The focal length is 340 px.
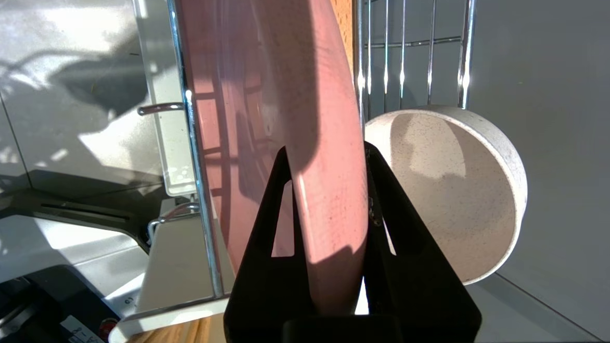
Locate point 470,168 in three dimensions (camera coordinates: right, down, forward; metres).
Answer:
(0.099, -0.002, 0.205)

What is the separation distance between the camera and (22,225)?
1.565 ft

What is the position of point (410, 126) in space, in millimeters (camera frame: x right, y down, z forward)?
(71, -30, 231)

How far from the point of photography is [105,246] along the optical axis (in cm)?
51.7

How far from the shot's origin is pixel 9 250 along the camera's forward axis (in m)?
0.473

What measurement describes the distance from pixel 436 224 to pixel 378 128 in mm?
78

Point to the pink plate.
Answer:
(299, 109)

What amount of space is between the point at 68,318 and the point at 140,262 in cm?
14.4

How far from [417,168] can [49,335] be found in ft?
2.031

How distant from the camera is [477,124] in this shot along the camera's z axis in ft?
0.601

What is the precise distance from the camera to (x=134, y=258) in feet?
1.746

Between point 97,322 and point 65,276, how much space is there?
9.8cm

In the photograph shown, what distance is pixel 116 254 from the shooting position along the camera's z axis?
1.716 ft

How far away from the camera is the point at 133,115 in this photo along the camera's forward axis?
695 millimetres

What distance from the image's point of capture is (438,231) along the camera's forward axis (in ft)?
0.756
